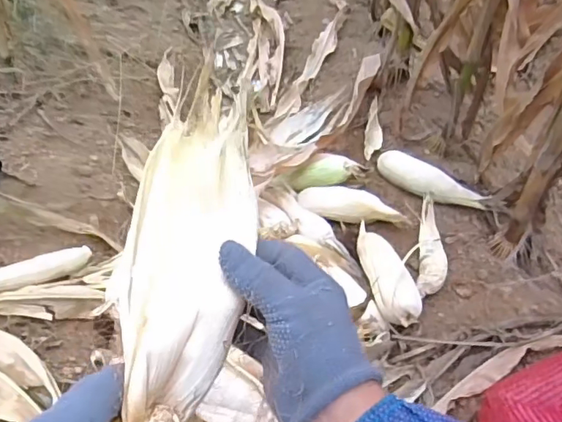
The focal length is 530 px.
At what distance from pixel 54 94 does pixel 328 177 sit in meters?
0.644

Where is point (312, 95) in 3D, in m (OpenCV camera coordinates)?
(0.086, -0.310, 1.444)

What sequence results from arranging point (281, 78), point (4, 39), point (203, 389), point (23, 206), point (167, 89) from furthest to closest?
point (281, 78) > point (167, 89) > point (4, 39) > point (23, 206) > point (203, 389)

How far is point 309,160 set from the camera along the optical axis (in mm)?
1101

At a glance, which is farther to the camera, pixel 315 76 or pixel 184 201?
pixel 315 76

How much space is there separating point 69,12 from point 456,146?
0.900 metres

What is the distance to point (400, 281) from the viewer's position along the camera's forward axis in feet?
2.700

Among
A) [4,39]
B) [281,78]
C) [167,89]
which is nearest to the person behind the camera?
[4,39]

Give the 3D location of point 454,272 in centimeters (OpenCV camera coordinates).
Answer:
(30.7, 10.8, 93.4)

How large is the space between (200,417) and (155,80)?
3.141 ft

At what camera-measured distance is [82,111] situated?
118.4 cm

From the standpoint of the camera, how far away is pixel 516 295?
0.890m

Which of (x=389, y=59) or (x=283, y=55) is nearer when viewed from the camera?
(x=389, y=59)

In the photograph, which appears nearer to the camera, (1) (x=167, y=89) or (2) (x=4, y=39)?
(2) (x=4, y=39)

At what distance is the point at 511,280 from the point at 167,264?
765 millimetres

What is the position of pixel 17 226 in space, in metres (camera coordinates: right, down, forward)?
(-0.449, 0.026, 0.892)

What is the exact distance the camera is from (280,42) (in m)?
1.729

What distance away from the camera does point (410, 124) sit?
1.272 metres

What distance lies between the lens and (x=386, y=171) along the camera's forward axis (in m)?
1.116

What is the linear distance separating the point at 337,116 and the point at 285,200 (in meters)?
0.334

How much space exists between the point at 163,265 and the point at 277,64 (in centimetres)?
137.7

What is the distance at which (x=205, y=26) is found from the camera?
1817mm

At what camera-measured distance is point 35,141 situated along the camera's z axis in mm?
1072
